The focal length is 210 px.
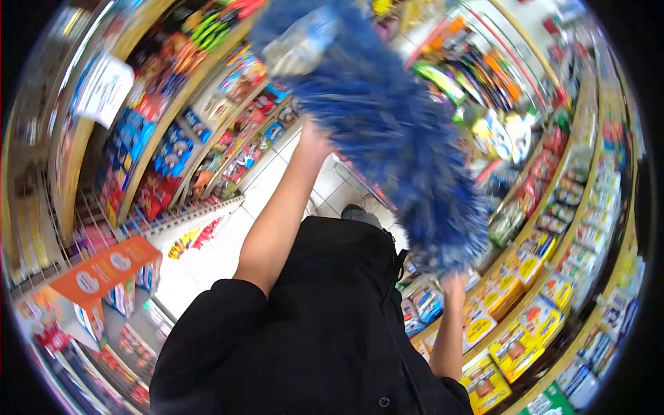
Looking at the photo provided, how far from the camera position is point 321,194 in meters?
1.253

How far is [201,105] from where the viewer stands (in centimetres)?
56.6

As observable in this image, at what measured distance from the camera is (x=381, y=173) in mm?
211

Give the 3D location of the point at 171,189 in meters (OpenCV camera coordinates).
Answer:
(-0.505, -0.060, 0.571)

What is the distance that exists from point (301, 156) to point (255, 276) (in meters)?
0.196

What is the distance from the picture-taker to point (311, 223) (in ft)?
1.414

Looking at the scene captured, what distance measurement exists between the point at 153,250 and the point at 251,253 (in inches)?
12.44

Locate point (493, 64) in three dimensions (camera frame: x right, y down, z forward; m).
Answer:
(0.430, -0.364, 0.318)

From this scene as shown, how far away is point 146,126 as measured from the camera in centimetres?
32.8

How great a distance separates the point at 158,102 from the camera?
0.313 metres

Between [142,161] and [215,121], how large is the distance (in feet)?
0.870

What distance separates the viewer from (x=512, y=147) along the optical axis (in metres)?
0.362

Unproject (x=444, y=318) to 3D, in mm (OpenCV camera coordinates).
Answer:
(236, 217, 331)

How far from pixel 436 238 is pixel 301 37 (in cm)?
27.0

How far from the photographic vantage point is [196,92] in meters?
0.577

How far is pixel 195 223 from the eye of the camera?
75.2 centimetres
